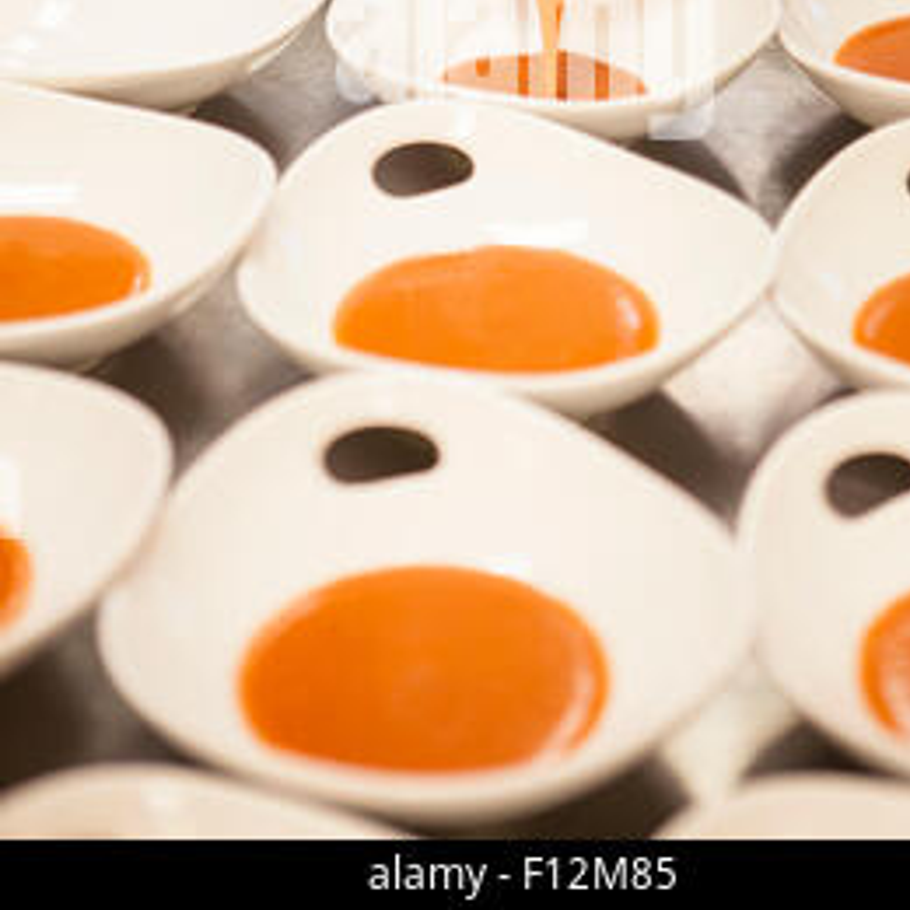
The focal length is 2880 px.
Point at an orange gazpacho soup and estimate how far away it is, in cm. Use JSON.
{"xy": [425, 673], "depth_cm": 90.6}
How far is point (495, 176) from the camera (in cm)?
111.3
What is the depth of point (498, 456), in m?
0.96
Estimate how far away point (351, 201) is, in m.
1.10
